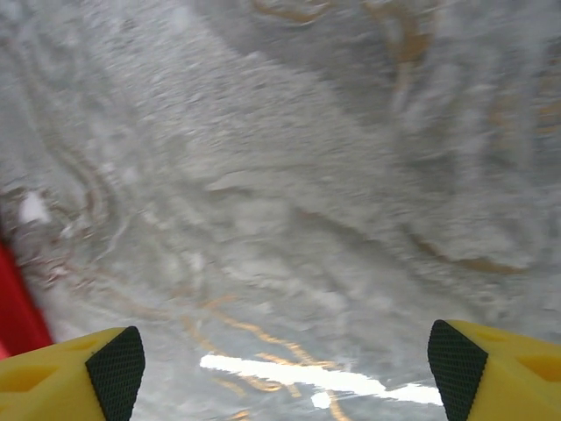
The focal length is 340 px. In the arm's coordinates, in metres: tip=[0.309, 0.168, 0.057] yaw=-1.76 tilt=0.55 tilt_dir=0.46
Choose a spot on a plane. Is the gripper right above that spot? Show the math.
Plane: at (17, 307)
Spot straight below the gripper: (323, 300)
Offset right in the image ≈ -0.163 m
Offset up in the image ≈ -0.014 m
Image right, in the arm's axes = (cos(yaw), sin(yaw)) = (cos(-1.76), sin(-1.76)) = (-0.188, -0.982)
Image up, in the arm's axes = (-sin(yaw), cos(yaw)) = (0.982, -0.188)
Move = offset right · image right + offset up · image up = -0.163 · (-0.188, -0.982) + (-0.014) · (0.982, -0.188) = (0.017, 0.163) m
New position = tip + move = (0.309, 0.168) + (0.017, 0.163) = (0.326, 0.331) m
Distance to move = √(0.017² + 0.163²) = 0.164 m
Lined up (within 0.02 m)? 0.164 ≥ 0.02, so no
